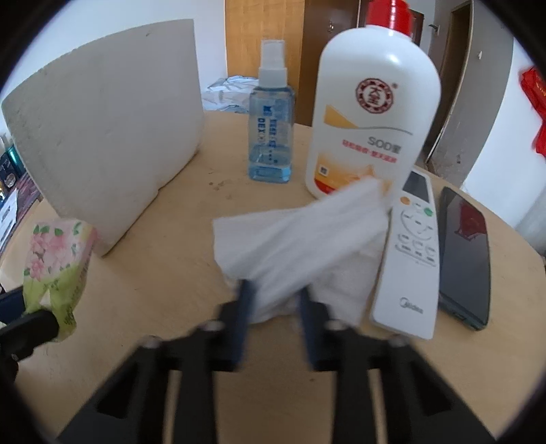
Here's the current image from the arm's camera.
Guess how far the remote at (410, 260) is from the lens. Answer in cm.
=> 12 centimetres or so.
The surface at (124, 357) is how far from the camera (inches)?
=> Its depth is about 4 inches.
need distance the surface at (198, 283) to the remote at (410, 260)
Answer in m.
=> I'd say 0.15 metres.
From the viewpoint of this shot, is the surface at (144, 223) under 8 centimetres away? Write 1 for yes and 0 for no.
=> 0
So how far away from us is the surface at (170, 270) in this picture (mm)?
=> It's roughly 138 millimetres from the lens.
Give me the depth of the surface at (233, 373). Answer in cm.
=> Roughly 10 centimetres.
